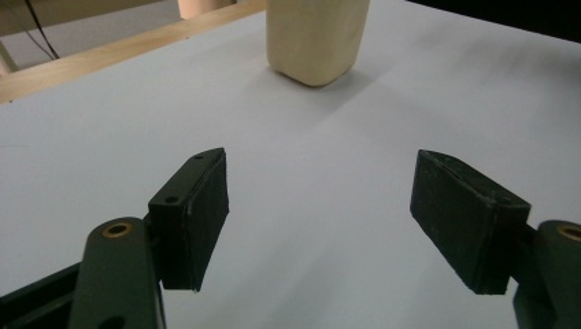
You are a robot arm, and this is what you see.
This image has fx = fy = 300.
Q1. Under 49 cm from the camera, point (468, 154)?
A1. Yes.

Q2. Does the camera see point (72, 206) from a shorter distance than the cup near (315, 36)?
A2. Yes.

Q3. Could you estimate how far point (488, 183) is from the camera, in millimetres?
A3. 77

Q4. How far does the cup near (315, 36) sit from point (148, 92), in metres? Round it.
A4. 0.17

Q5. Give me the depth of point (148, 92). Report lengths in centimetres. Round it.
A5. 29

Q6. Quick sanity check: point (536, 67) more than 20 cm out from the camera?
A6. Yes.

